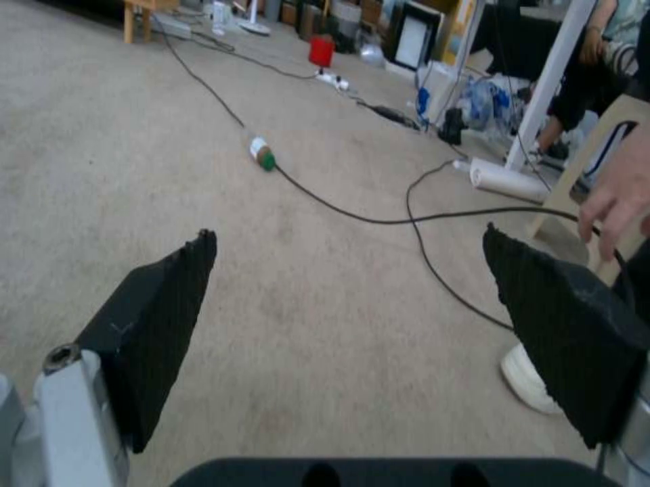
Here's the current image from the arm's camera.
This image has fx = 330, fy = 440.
Between the green-capped bottle at (261, 153) and the point at (461, 103), the one that comes first in depth is the green-capped bottle at (261, 153).
The straight-line distance between the point at (461, 103) and the green-capped bottle at (261, 153) is 1.78 m.
Looking at the point at (368, 113) and the point at (538, 436), what sits nearer the lens is the point at (538, 436).
